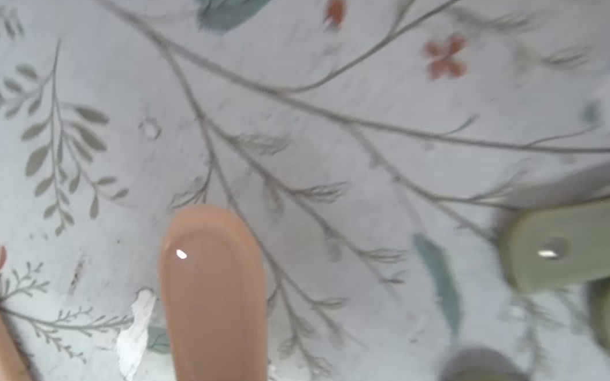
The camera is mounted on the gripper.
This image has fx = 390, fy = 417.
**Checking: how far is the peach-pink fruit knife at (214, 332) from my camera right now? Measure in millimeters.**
Approximately 74 millimetres.

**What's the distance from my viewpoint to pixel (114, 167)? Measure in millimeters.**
The depth is 116 millimetres.

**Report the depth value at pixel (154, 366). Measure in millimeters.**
120 millimetres or so.

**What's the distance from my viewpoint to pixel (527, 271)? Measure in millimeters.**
Depth: 119 millimetres.

